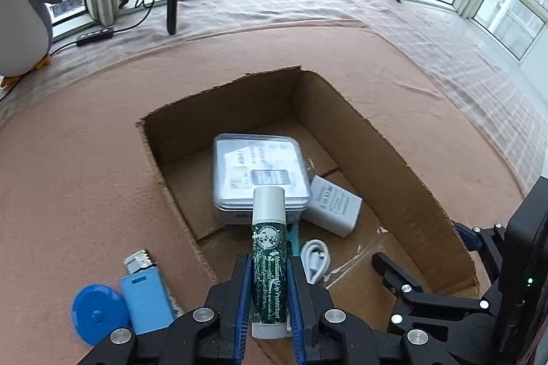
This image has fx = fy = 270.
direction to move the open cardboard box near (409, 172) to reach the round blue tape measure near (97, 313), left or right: left
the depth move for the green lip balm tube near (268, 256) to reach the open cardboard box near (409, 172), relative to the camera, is farther
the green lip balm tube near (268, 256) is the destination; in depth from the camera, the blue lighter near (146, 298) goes closer
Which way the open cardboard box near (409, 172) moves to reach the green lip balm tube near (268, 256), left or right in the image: left.
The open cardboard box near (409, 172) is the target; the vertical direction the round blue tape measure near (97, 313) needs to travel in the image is up.
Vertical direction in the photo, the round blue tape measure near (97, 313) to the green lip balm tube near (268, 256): up.
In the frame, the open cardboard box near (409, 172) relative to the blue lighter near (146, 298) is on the right.
